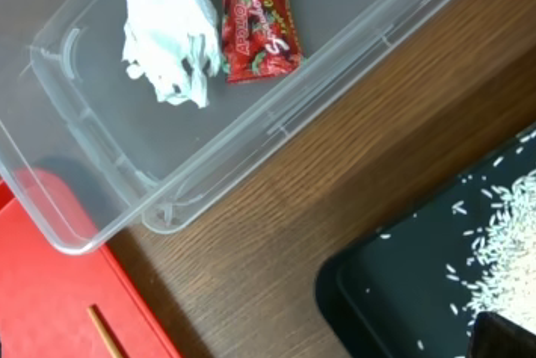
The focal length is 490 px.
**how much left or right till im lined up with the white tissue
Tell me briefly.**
About 4.2 cm left, I think.

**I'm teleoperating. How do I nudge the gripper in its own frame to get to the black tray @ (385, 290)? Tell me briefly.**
It's 9.5 cm right, 13.3 cm down and 17.1 cm forward.

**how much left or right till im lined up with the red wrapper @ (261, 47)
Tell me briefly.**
About 1.7 cm right, I think.

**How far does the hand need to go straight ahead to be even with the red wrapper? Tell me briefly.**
Roughly 23.9 cm.

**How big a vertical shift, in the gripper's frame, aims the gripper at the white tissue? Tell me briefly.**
Just 2.2 cm up.

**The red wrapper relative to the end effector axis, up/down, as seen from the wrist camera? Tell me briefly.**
Roughly 0.3 cm up.

